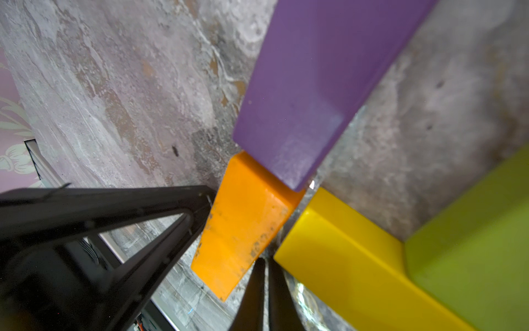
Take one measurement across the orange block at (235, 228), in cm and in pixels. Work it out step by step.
True size ≈ 2.8 cm
Opposite edges: (210, 212), (265, 247)
Apparent size = √((265 − 210)² + (247 − 212)²) = 65 px
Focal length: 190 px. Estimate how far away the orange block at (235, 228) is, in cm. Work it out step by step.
Distance from the camera = focal length × true size / apparent size = 190 × 2.8 / 65 = 8.2 cm
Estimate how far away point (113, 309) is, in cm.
7.4
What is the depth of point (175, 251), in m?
0.087
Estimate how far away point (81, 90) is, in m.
0.145
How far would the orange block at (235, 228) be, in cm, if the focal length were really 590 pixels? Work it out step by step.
Distance from the camera = focal length × true size / apparent size = 590 × 2.8 / 65 = 25.4 cm
